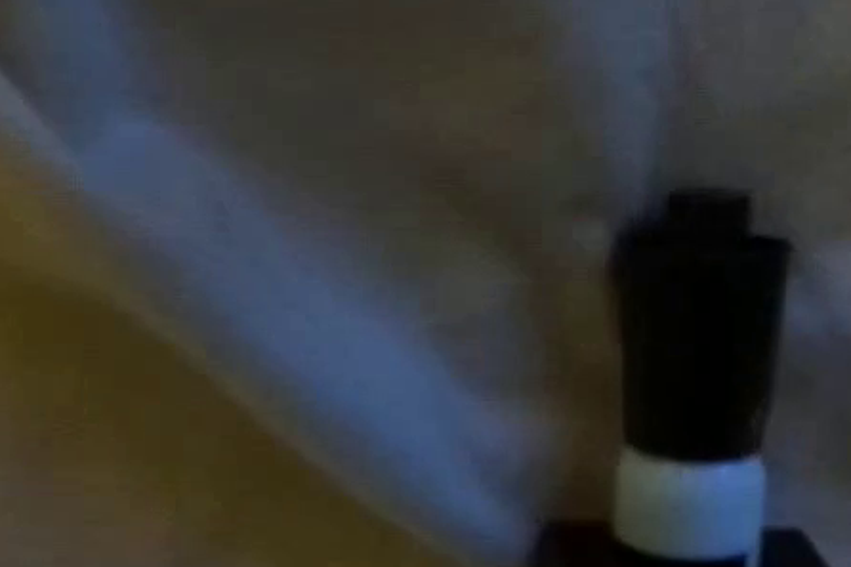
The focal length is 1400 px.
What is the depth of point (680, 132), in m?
0.147
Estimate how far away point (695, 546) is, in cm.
15.1
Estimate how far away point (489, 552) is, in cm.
16.5
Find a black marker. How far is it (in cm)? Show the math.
Location: (695, 264)
Endpoints: (617, 478), (763, 492)
Size in the image = √((763 - 617)² + (492 - 478)²) = 147 px
Real size ≈ 1.6 cm
Distance from the camera = focal length · real size / size in the image = 1400 · 1.6 / 147 = 15.2 cm
